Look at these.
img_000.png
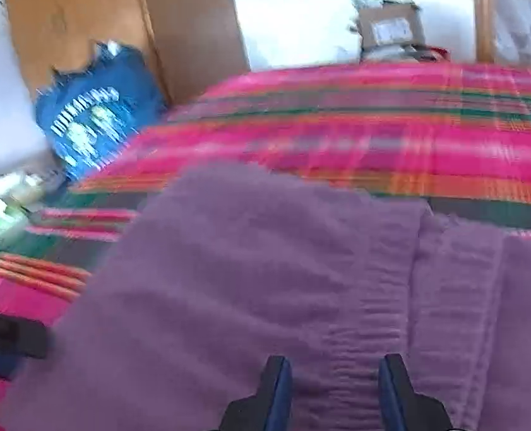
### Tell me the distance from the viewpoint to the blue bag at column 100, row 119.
~814 millimeters

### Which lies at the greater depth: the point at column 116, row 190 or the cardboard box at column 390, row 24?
the cardboard box at column 390, row 24

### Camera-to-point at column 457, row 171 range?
~276 millimeters

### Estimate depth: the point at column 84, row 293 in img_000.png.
~202 millimeters

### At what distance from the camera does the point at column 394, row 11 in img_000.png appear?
~1166 millimeters

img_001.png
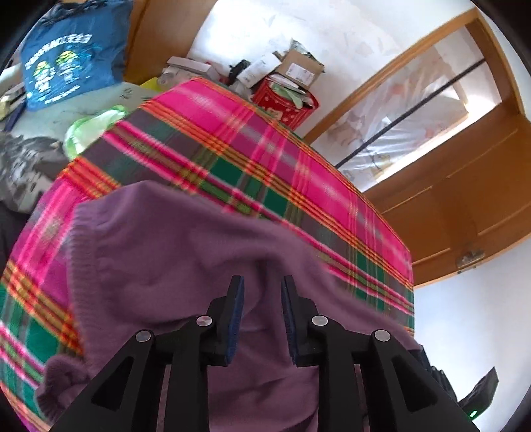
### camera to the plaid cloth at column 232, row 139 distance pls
~276 millimeters

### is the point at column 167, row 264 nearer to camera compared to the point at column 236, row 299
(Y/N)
N

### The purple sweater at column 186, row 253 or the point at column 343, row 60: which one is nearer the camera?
the purple sweater at column 186, row 253

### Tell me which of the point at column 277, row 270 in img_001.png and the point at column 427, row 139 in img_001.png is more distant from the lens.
the point at column 427, row 139 in img_001.png

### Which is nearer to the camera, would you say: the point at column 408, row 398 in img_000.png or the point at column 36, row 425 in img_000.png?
the point at column 408, row 398 in img_000.png

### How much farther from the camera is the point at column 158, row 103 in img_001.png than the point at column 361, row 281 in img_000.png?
71 millimeters

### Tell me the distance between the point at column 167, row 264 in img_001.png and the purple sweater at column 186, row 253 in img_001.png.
~19 millimeters

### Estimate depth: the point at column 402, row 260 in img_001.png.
~482 millimeters

